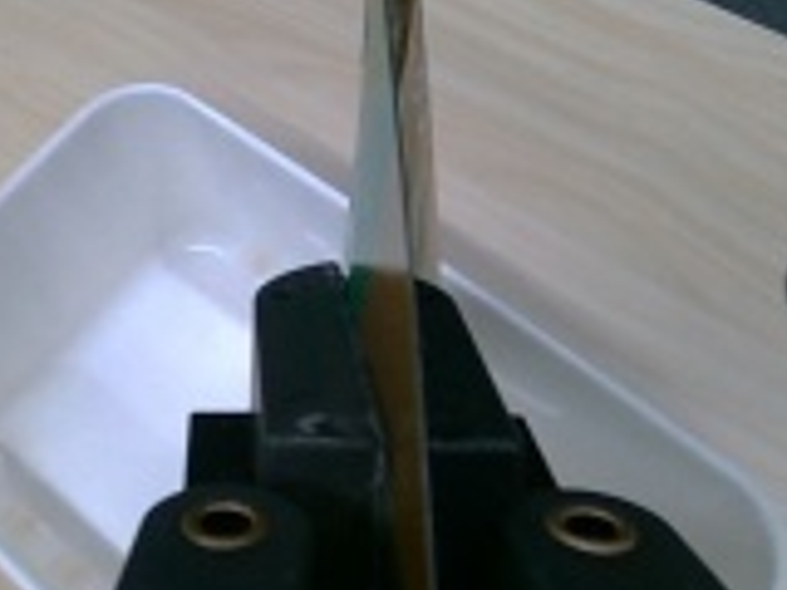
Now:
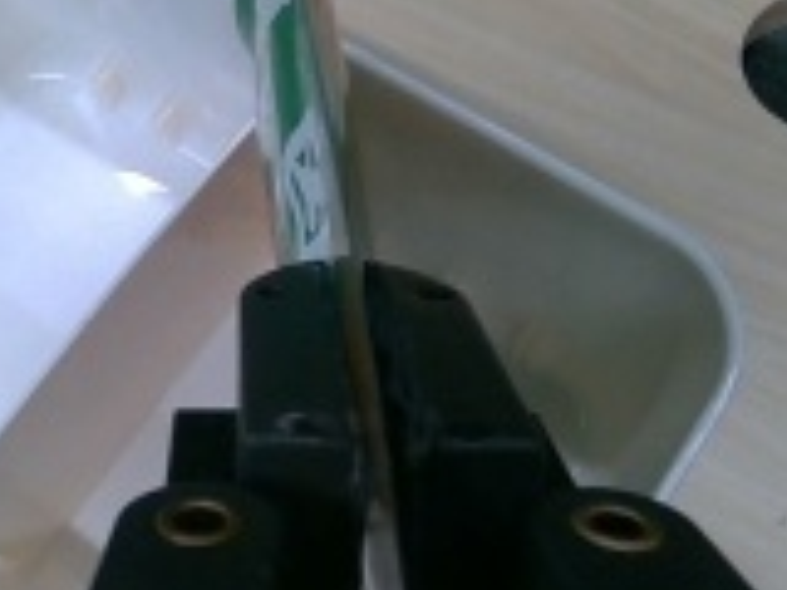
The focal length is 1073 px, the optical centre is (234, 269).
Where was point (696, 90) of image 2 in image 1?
[745, 309]
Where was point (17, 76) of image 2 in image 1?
[174, 246]
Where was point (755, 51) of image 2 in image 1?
out of view
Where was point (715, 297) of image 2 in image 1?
[765, 530]
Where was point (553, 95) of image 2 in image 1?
[626, 302]
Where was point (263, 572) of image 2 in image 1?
on the gripper
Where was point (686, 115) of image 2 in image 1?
[737, 330]
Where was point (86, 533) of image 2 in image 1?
out of view
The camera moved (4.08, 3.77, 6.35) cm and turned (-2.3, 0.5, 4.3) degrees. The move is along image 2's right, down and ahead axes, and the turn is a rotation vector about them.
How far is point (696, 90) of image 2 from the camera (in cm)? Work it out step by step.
Match in image 1: (745, 309)
Lens distortion: small
Without the rotation = (745, 309) rotated by (2.3, -0.5, -4.3) degrees = (734, 228)
Disparity in y = 228 - 90 = 138 px
Pixels from centre = 228 - 269 = -41 px
Depth = (focal length × move down - pixels from centre × move ahead) / disparity = (1073 × 3.77 - (-41) × 6.35) / 138 = (4045.21 - (-260.35)) / 138 = 4305.56 / 138 = 31.2 cm
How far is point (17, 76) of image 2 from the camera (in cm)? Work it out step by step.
Match in image 1: (174, 246)
Lens distortion: small
Without the rotation = (174, 246) rotated by (2.3, -0.5, -4.3) degrees = (161, 208)
Disparity in x = 161 - 17 = 144 px
Pixels from centre = 161 - 234 = -73 px
Depth = (focal length × move right - pixels from centre × move ahead) / disparity = (1073 × 4.08 - (-73) × 6.35) / 144 = (4377.84 - (-463.55)) / 144 = 4841.39 / 144 = 33.6 cm
